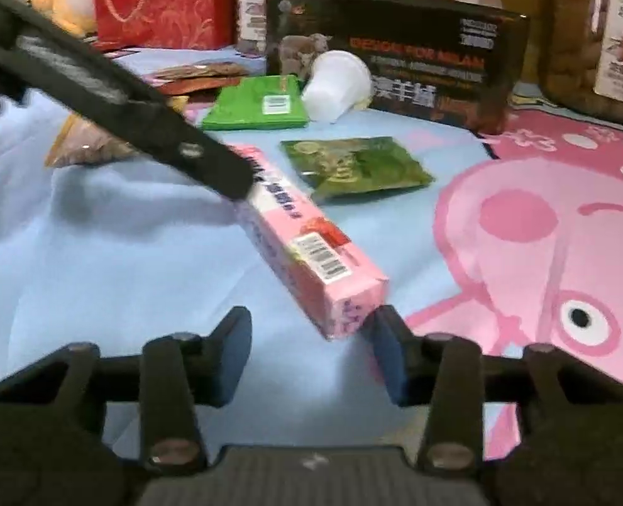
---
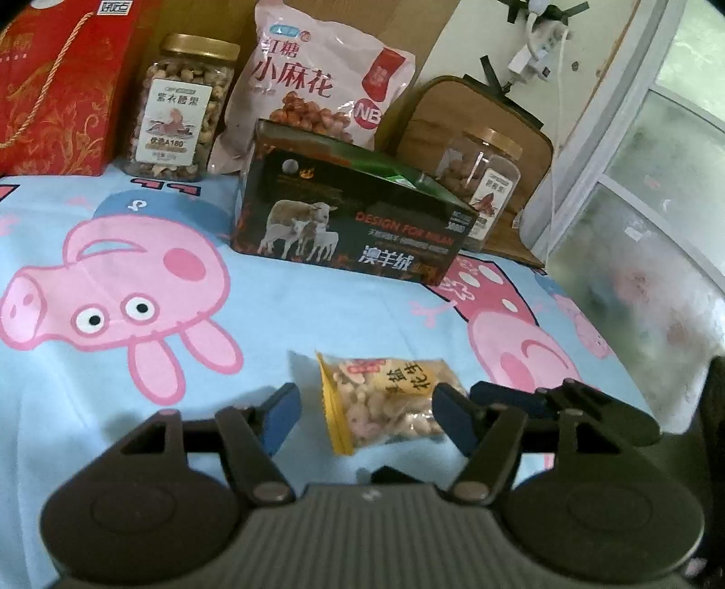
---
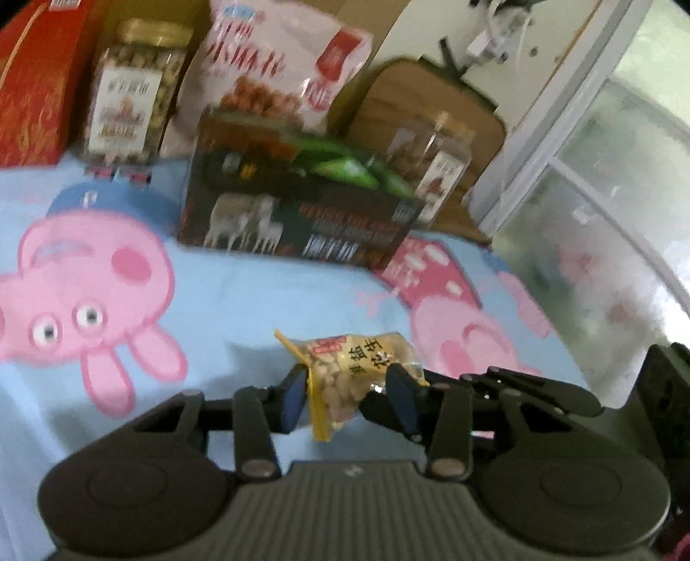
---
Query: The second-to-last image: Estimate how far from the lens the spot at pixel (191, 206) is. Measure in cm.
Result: 25.4
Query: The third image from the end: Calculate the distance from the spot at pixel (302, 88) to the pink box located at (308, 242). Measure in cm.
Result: 22.9
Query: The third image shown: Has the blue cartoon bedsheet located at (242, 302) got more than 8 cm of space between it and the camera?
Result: Yes
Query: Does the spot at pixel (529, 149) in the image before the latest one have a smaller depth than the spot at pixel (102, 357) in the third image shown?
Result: No
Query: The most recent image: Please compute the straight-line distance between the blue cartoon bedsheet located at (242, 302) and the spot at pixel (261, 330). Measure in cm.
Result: 2.5
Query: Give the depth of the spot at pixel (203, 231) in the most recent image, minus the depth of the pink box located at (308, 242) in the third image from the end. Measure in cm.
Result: 4.2
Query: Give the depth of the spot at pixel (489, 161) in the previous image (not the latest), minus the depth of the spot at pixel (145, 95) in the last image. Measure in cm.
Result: 17.1
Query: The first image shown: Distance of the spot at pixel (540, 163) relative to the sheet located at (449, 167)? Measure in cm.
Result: 6.5
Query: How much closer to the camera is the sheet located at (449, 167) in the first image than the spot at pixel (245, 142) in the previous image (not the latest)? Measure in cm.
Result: 7.3
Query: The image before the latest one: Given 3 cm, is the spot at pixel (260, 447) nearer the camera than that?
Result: No
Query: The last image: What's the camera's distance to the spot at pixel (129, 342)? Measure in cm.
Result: 14.0
